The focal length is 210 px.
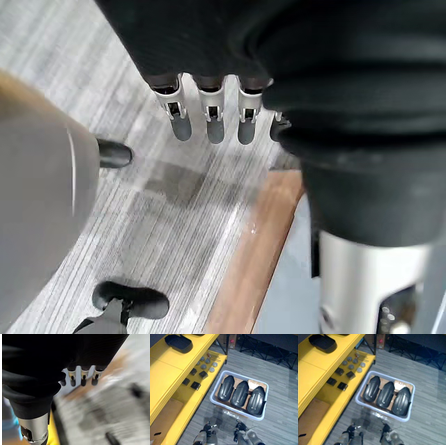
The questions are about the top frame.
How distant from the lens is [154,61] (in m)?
0.09

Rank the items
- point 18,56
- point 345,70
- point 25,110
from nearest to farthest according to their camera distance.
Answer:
point 345,70 < point 25,110 < point 18,56

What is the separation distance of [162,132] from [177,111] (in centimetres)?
43.1

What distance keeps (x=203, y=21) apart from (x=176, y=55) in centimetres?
2.3

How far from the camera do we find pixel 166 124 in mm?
552

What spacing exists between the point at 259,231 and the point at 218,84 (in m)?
0.47

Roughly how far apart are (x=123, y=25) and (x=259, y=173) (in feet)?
1.89

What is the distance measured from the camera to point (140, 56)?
0.277 ft

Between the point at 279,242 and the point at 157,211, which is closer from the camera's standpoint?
the point at 279,242

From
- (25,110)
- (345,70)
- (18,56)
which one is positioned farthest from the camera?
(18,56)

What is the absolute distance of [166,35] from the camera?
2.73 inches

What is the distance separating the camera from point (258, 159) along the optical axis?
62.4cm

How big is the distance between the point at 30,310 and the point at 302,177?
0.72 m

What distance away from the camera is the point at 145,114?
0.54 m

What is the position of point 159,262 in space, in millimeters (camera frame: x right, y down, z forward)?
(-186, 238, 562)

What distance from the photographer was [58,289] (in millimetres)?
499

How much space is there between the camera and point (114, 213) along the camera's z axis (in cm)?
52.8

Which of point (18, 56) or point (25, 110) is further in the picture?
point (18, 56)

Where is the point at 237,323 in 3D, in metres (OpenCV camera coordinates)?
(0.019, 0.339, 0.477)

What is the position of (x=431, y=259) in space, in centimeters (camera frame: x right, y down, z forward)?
(19.0, 8.0, 19.6)

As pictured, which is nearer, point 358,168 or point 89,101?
point 358,168

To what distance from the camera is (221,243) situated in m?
0.61

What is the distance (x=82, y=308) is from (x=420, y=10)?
0.72m
